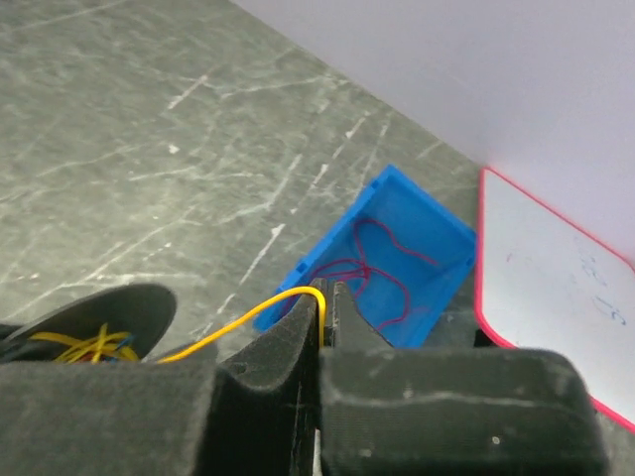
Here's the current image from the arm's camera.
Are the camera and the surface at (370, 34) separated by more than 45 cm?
Yes.
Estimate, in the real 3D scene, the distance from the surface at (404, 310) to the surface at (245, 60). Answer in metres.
0.441 m.
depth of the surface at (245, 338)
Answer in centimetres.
52.2 cm.
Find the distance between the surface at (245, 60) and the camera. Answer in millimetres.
663 mm.
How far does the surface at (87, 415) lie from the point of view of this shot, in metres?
0.032 m.
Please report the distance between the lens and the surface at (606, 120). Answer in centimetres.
50.8 cm.
